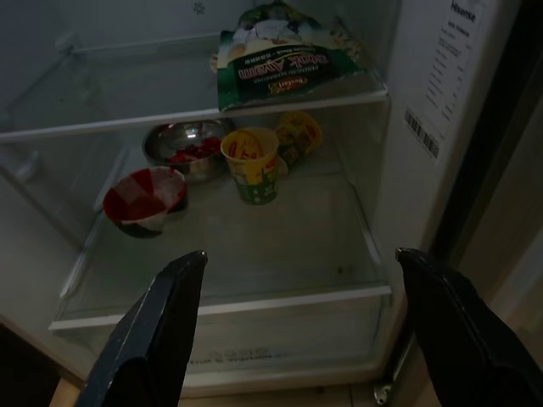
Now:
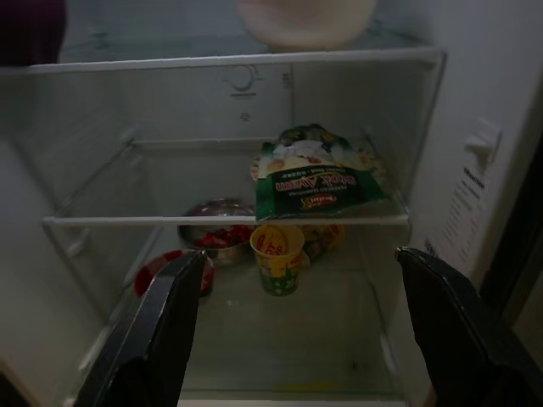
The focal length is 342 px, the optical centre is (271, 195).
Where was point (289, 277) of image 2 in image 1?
[267, 183]
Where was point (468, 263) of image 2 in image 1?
[454, 119]
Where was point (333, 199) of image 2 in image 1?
[304, 81]
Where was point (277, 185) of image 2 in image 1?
[240, 72]
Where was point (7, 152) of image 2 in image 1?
out of view
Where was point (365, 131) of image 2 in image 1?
[337, 14]
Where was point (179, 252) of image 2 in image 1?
[147, 171]
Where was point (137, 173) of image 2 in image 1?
[86, 89]
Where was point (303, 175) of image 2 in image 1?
[268, 59]
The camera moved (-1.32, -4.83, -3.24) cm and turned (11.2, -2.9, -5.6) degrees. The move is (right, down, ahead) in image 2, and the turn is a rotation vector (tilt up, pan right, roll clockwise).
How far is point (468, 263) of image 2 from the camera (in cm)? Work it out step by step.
In image 1: (454, 119)
Lens distortion: small
Corrected for the turn = (454, 119) rotated by (-11.2, 2.9, 5.6) degrees = (477, 205)
Parallax in y = 205 − 263 = -58 px
Pixels from centre = 205 − 195 = 10 px
Depth = (focal length × move down − pixels from centre × move ahead) / parallax = (342 × (-4.83) − 10 × (-3.24)) / (-58) = (-1651.86 − (-32.4)) / (-58) = -1619.46 / (-58) = 27.9 cm
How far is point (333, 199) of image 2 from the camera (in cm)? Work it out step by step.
In image 1: (304, 81)
Lens distortion: small
Corrected for the turn = (304, 81) rotated by (-11.2, 2.9, 5.6) degrees = (327, 155)
Parallax in y = 155 − 199 = -44 px
Pixels from centre = 155 − 195 = -40 px
Depth = (focal length × move down − pixels from centre × move ahead) / parallax = (342 × (-4.83) − (-40) × (-3.24)) / (-44) = (-1651.86 − 129.6) / (-44) = -1781.46 / (-44) = 40.5 cm
